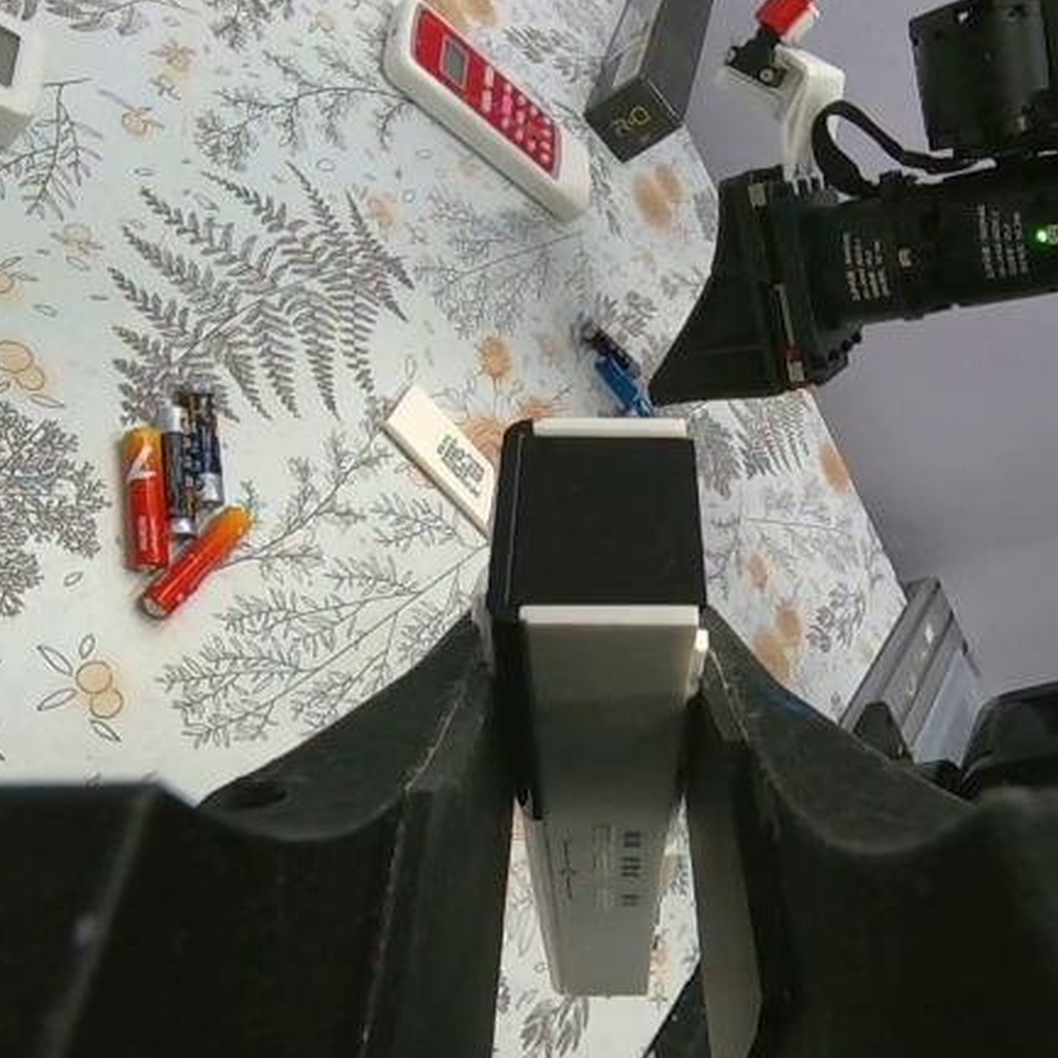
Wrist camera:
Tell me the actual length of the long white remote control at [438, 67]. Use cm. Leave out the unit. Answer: 13.3
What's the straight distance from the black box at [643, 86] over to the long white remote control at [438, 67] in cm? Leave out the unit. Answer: 15.4
